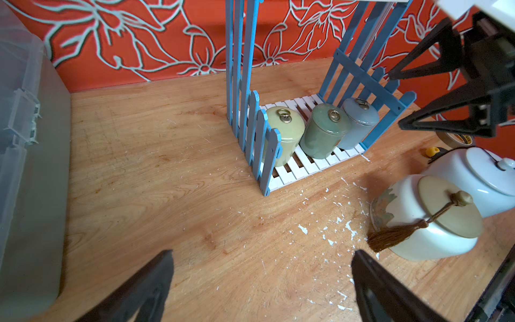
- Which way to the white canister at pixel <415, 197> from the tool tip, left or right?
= right
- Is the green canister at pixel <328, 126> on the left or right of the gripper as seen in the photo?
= right
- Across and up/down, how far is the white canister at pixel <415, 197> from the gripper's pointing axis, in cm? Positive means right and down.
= [25.4, 10.2]
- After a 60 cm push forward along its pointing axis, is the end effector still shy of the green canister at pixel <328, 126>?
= no
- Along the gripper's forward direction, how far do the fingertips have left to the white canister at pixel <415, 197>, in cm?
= 17.1
